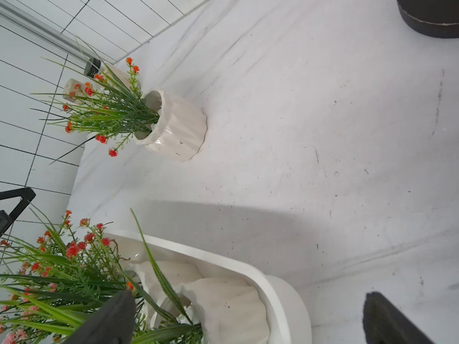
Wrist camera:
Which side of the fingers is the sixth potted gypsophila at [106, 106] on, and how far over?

Left: 19.0 cm.

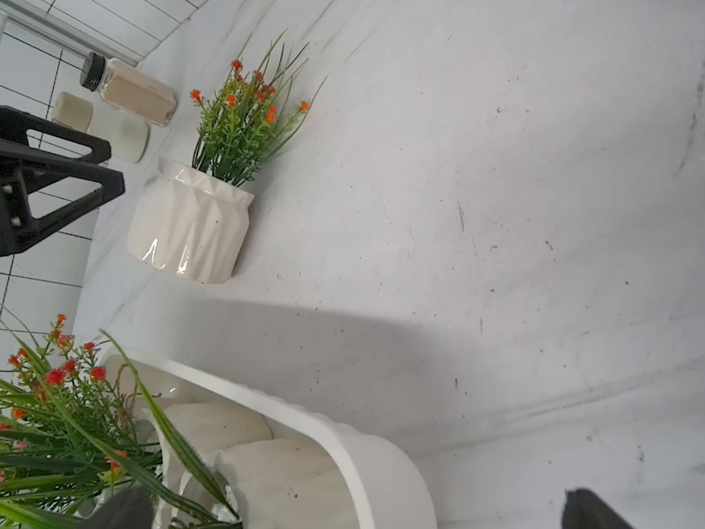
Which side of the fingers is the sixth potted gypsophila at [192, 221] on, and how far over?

Left: 14.0 cm.

